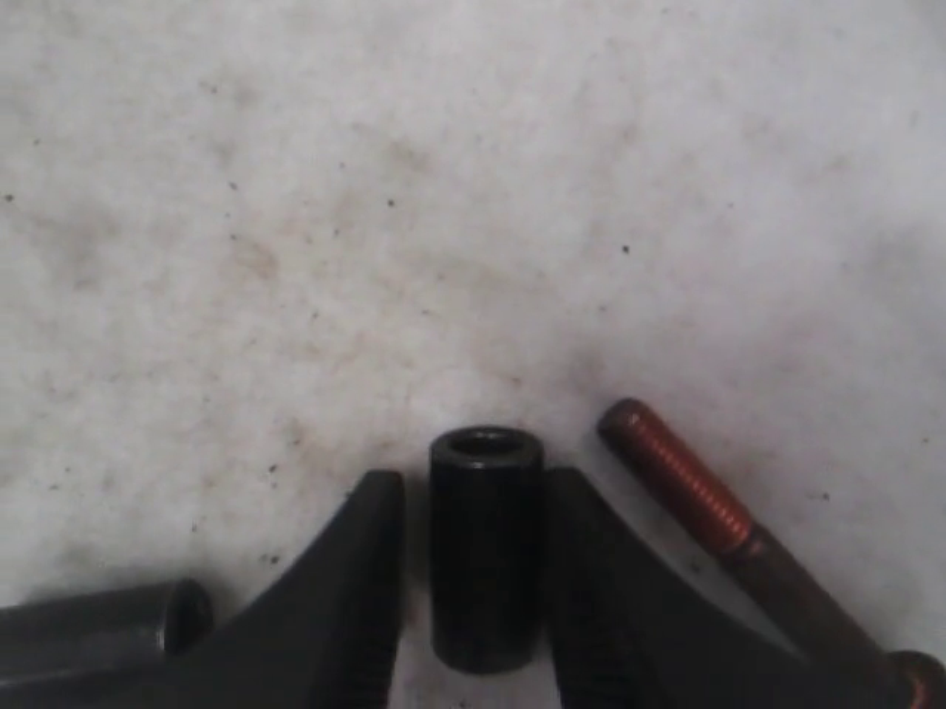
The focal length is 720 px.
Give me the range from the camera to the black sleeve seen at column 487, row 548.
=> About 10.6 cm.
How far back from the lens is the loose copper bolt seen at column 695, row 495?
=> About 11.3 cm.
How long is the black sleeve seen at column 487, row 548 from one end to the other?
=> About 3.7 cm.
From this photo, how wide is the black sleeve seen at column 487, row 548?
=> About 1.7 cm.
